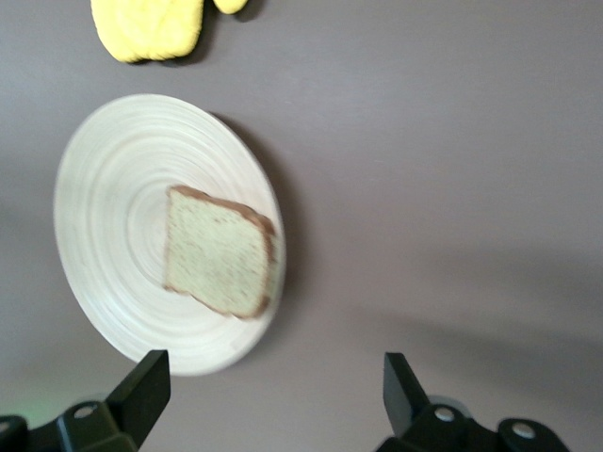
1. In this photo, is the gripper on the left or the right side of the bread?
Right
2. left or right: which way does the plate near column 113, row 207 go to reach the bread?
Right
